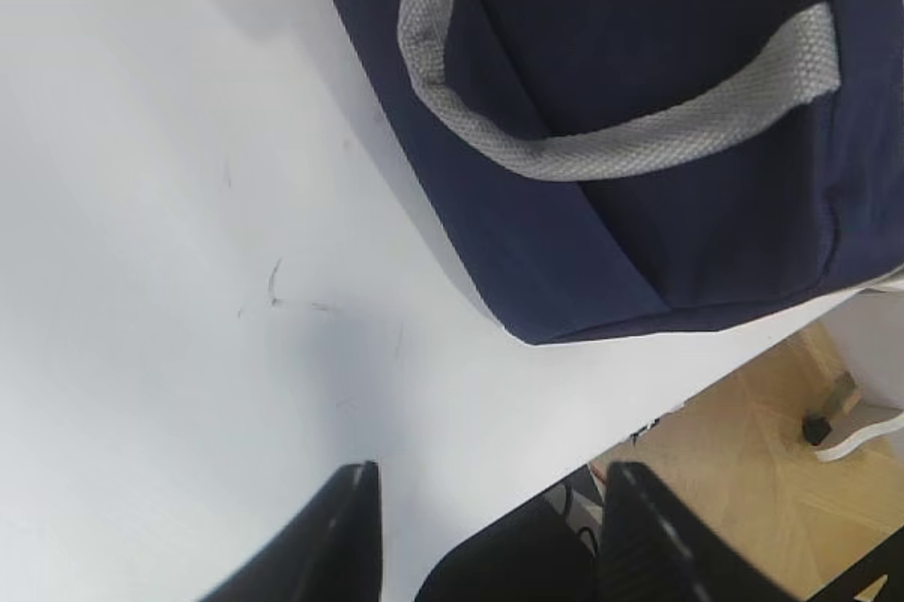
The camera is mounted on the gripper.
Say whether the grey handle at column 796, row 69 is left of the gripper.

no

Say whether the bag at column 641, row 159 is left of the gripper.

no

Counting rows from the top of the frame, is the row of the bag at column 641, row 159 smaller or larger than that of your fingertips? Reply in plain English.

The row number is smaller for the bag at column 641, row 159.

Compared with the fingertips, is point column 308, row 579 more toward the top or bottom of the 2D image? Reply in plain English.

Point column 308, row 579 is closer to the bottom edge than the fingertips.

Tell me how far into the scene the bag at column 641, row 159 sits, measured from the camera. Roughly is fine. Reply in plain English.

The camera is separated from the bag at column 641, row 159 by 22 centimeters.

